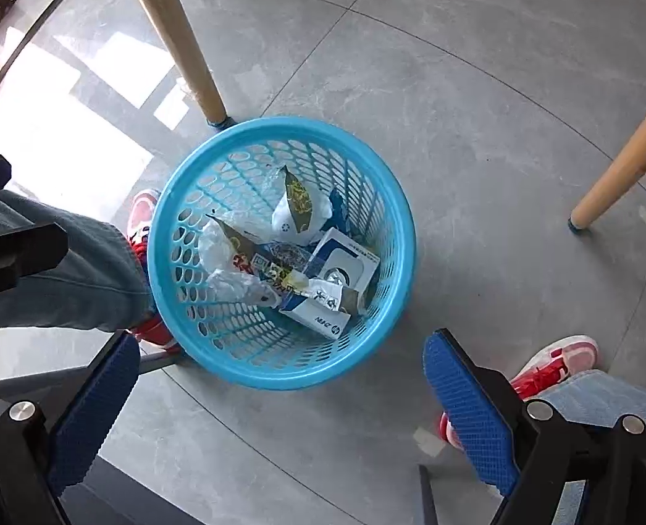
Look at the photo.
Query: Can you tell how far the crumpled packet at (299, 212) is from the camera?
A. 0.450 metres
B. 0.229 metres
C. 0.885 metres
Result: A. 0.450 metres
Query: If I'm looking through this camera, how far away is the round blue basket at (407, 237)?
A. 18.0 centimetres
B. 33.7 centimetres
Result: B. 33.7 centimetres
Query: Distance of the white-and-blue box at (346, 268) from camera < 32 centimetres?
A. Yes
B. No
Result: B. No
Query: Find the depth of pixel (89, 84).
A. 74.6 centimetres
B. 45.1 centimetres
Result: A. 74.6 centimetres
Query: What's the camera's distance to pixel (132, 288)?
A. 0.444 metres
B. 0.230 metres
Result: A. 0.444 metres
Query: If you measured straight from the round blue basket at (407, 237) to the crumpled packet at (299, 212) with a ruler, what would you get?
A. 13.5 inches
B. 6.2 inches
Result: B. 6.2 inches
